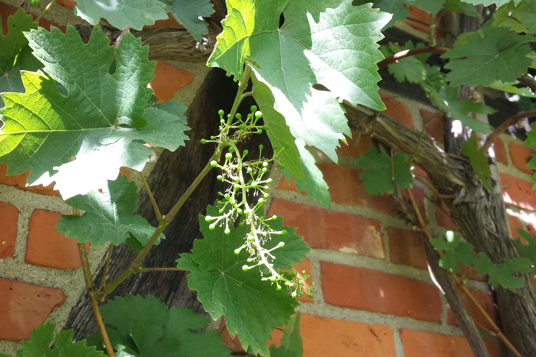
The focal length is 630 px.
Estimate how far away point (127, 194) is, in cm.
57.8
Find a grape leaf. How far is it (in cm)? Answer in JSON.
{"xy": [79, 110], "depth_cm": 49.9}
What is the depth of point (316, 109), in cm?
49.1
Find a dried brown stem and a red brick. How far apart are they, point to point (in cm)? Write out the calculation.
Dried brown stem: at (513, 122), depth ~ 88.3 cm
Red brick: at (379, 291), depth ~ 86.9 cm
Offset across the image ~ 30.4 cm
Depth offset = 88.3 - 86.9 = 1.4 cm
Straight-line distance = sqrt(offset across the image**2 + depth offset**2) = sqrt(30.4**2 + 1.4**2) = 30.4 cm
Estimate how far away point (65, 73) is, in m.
0.493
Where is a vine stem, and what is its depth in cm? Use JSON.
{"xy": [467, 290], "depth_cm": 92.3}
